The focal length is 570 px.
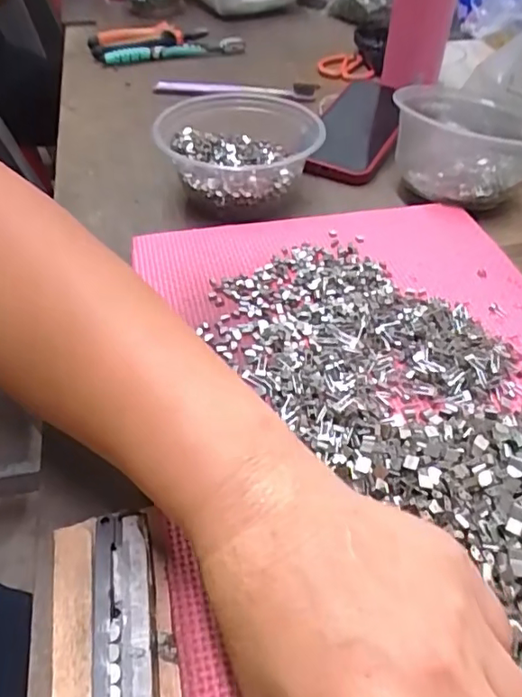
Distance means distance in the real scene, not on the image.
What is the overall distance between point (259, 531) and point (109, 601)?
8.5 centimetres

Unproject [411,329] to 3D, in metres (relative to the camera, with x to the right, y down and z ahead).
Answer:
(0.093, -0.011, 0.350)

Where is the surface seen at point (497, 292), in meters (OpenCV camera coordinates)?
(0.162, -0.038, 0.387)

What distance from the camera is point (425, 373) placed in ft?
1.080

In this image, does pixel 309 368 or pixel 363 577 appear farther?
pixel 309 368

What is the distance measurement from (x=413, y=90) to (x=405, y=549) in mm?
447

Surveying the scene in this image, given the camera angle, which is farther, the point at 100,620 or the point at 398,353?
the point at 398,353

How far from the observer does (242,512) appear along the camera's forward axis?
18.4 cm

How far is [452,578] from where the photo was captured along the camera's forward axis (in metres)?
0.179

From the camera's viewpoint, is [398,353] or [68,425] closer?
[68,425]

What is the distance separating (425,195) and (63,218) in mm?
321

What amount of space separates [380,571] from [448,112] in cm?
50.4

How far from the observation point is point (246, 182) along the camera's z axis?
442 mm

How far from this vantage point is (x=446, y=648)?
0.161 meters

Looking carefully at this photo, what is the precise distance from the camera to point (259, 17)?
0.933 metres

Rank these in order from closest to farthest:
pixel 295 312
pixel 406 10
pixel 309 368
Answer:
pixel 309 368
pixel 295 312
pixel 406 10

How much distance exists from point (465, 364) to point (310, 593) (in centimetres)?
20.1

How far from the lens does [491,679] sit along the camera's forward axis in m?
0.164

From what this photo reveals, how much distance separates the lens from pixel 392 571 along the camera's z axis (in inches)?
6.91

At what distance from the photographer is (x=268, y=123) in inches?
20.42

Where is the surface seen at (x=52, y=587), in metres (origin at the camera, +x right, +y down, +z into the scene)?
(-0.094, 0.108, 0.257)

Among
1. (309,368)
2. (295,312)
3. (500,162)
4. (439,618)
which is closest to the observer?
(439,618)

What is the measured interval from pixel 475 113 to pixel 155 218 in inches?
11.95
